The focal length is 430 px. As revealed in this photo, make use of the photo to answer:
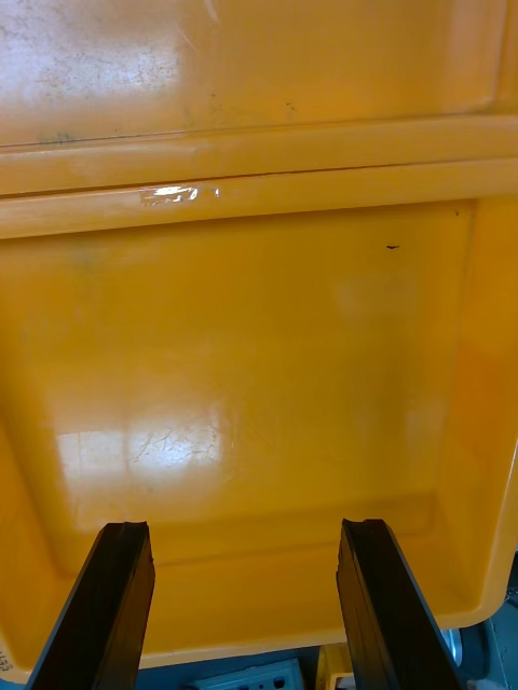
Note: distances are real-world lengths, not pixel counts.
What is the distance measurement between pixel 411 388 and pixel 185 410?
6.06 inches

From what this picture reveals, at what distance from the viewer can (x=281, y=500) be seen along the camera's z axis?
319 millimetres

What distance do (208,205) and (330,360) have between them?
144mm

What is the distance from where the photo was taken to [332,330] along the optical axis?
26.6cm

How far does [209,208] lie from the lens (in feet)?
0.556

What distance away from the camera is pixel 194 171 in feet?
0.538

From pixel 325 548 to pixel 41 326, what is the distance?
0.890 ft

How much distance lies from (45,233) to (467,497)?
0.299m

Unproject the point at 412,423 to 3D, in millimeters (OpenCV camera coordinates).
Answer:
(116, 63, 300)

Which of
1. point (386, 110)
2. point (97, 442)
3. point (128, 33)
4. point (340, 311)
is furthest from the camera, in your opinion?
point (97, 442)

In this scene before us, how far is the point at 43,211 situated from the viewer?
16.5 cm

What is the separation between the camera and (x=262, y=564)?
332 mm

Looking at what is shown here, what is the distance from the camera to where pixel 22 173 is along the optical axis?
0.159 meters

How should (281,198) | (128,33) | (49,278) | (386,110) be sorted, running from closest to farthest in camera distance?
1. (281,198)
2. (128,33)
3. (386,110)
4. (49,278)

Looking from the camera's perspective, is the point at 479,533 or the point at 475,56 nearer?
the point at 475,56

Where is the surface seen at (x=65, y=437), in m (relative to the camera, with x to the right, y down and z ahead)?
(-0.123, 0.069, 0.283)

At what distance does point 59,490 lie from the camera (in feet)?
0.986

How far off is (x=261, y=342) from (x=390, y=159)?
133 mm

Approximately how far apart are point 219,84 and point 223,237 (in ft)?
0.249

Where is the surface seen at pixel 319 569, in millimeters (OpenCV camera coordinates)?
(56, 183, 328)

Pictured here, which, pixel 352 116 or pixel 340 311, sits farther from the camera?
pixel 340 311

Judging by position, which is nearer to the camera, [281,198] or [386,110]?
[281,198]

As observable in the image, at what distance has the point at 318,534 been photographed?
0.336m
